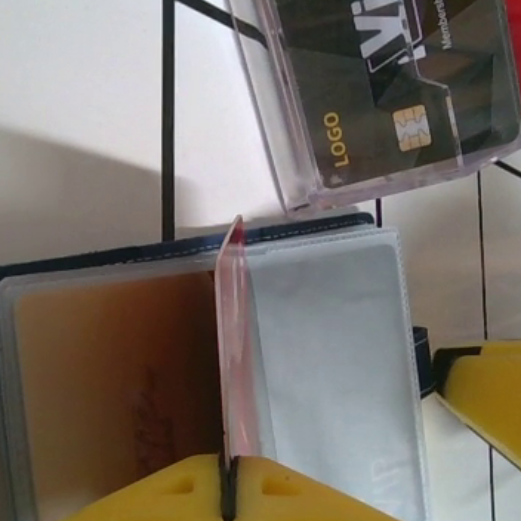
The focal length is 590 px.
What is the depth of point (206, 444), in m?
0.123
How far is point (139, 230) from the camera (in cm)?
13.1
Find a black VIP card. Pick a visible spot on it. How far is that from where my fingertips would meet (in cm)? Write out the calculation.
Where the fingertips would meet: at (229, 487), depth ≈ 9.4 cm
Black VIP card: at (392, 18), depth ≈ 15.1 cm
Forward = object depth − fingertip depth = 15.1 − 9.4 = 5.7 cm
Right of the fingertips ≈ 4.3 cm
Down from the fingertips ≈ -10.0 cm
Distance = √(forward² + right² + down²) = √(5.7² + 4.3² + (-10.0)²) = 12.3 cm
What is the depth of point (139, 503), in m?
0.075
